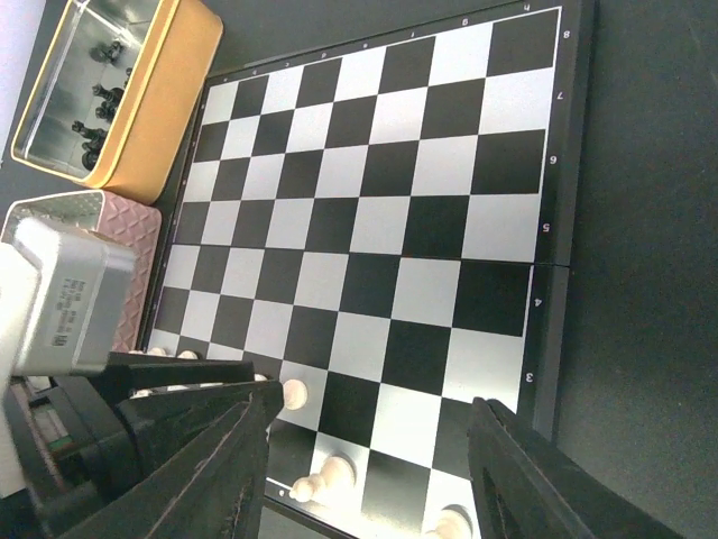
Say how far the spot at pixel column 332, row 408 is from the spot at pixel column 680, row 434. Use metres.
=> ~0.148 m
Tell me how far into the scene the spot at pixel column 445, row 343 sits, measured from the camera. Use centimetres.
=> ~20.2 cm
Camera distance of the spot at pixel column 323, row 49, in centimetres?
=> ~28.7 cm
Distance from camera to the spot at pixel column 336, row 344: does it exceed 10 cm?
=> yes
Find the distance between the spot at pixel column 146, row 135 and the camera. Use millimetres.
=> ~352 mm
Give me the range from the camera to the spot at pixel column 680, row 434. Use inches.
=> ~6.4 in
